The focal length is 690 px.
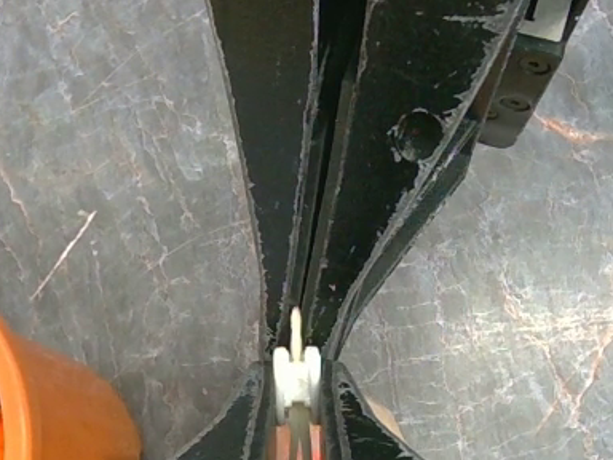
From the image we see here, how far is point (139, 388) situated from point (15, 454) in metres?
0.175

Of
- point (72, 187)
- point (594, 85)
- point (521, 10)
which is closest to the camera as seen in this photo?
point (521, 10)

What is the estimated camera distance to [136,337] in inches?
16.17

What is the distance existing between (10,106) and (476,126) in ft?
1.337

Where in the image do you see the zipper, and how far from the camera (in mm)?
(297, 382), 135 mm

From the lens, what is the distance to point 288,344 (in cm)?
14.3

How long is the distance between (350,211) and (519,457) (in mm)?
283

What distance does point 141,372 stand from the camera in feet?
1.323

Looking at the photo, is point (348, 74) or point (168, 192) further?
point (168, 192)

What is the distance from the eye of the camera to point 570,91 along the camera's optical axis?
0.419 meters

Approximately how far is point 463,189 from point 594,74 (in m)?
0.106

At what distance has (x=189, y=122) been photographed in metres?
0.452

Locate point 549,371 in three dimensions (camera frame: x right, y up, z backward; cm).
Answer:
(13.2, -7.7, -36.9)

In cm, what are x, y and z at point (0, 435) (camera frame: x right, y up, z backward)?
(-14.7, -9.9, -32.3)

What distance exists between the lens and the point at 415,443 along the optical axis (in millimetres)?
367

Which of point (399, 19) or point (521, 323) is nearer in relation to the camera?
point (399, 19)

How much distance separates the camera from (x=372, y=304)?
39.6 cm

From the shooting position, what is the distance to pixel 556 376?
36.7 cm
